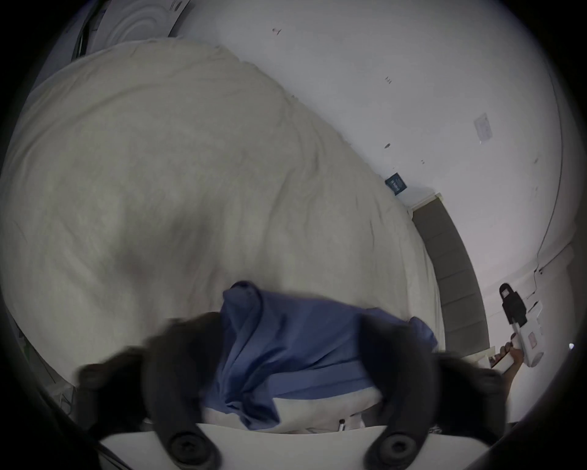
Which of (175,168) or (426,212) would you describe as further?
(426,212)

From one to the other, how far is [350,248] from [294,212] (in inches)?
6.07

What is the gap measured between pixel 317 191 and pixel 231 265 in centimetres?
24.6

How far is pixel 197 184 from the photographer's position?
191mm

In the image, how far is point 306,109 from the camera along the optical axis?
68.4cm

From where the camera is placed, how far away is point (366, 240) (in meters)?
0.419

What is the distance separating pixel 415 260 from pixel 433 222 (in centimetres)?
54.0

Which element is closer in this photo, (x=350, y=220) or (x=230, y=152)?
(x=230, y=152)

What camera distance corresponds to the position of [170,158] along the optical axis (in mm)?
176

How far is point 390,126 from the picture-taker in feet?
2.732

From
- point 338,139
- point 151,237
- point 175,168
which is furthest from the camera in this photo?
point 338,139

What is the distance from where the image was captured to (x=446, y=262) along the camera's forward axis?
793 mm

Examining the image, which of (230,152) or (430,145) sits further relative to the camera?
(430,145)

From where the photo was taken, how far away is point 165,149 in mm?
173

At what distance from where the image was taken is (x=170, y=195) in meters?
0.163

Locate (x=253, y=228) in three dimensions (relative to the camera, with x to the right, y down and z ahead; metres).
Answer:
(-0.051, -0.009, 0.216)

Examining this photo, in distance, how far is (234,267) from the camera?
17.9 centimetres

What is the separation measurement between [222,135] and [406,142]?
1.159 meters

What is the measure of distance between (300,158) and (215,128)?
7.64 inches

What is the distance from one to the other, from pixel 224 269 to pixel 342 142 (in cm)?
85.1

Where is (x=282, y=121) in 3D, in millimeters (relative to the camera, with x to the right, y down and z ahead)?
(-30, -319, 416)

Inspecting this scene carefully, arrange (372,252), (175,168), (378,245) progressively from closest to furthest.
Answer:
(175,168) → (372,252) → (378,245)

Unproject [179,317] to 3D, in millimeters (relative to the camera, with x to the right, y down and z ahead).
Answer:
(-104, 74, 125)
